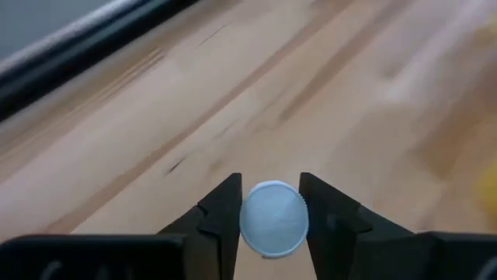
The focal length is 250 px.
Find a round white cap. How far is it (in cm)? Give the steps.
Position in the image: (272, 218)
Opposite edges: (274, 180), (274, 258)
Apparent size = 258 - 180 = 78 px
True size ~ 2.7 cm
Depth = focal length * true size / apparent size = 250 * 2.7 / 78 = 8.7 cm
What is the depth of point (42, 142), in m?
0.179
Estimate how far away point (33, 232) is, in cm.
16.2
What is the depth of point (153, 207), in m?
0.178
